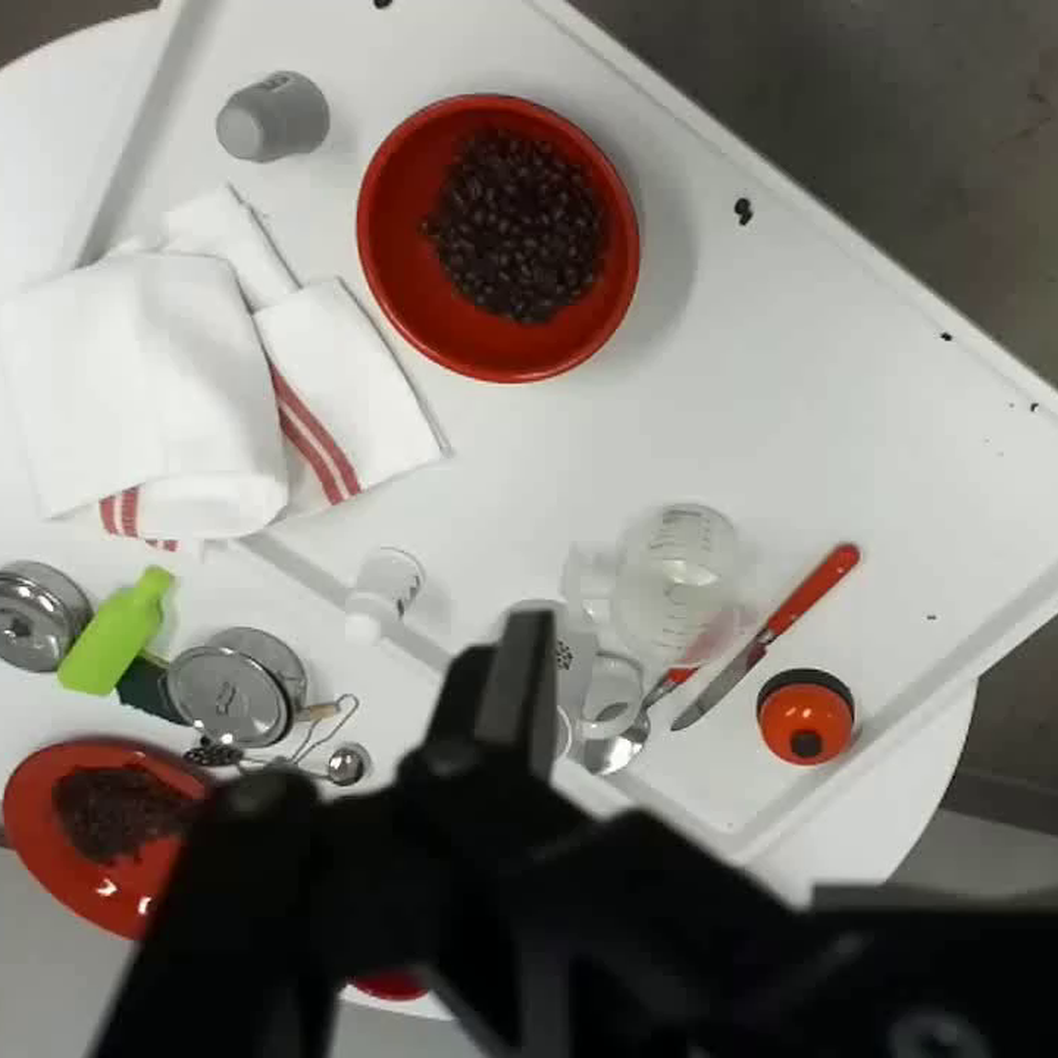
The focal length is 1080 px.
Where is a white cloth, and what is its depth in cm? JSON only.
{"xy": [191, 443], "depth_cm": 66.0}
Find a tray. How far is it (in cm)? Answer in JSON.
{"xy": [798, 398], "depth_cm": 67.8}
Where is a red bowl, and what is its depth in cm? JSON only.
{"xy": [498, 350], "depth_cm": 65.7}
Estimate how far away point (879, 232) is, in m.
1.363
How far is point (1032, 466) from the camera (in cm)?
67.4
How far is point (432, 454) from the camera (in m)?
0.727
